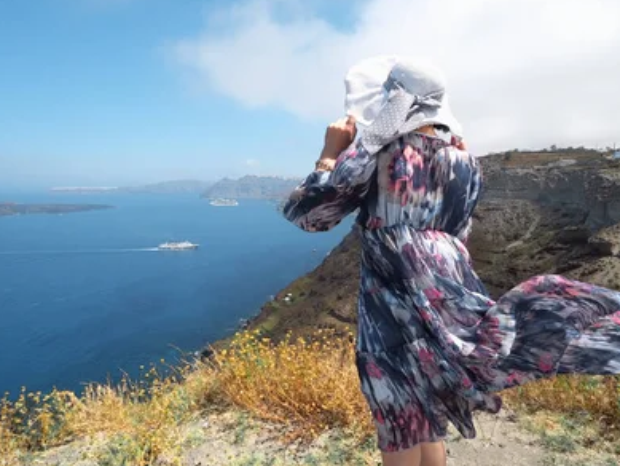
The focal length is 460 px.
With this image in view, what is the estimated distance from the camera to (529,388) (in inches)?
158

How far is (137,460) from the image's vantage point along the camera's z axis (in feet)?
10.1

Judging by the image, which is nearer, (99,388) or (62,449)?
(62,449)

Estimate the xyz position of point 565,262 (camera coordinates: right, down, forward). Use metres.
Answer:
(18.65, 2.13, 33.04)

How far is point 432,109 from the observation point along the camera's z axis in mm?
1751

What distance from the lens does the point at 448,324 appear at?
1670 mm

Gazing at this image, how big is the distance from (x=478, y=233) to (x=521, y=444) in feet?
151

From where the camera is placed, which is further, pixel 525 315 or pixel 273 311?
pixel 273 311

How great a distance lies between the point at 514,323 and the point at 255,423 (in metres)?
2.67

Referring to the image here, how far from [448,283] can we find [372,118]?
26.9 inches

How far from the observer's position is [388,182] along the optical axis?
1.72 m

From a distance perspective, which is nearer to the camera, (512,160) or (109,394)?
(109,394)

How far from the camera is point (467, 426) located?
6.03 feet

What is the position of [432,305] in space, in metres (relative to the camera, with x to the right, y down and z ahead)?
(0.45, 0.27, 1.68)

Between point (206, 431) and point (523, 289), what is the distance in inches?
114

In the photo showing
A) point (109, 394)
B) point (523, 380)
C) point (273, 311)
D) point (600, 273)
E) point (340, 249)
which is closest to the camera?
point (523, 380)

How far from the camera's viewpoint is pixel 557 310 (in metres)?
1.58

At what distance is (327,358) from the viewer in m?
4.53

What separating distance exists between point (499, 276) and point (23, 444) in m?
38.3

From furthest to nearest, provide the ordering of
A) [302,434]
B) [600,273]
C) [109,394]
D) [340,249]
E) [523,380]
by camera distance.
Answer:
[340,249], [600,273], [109,394], [302,434], [523,380]

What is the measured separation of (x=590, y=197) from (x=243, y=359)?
138ft

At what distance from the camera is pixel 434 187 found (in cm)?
176

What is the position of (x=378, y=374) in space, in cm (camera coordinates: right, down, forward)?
(27, 55, 178)
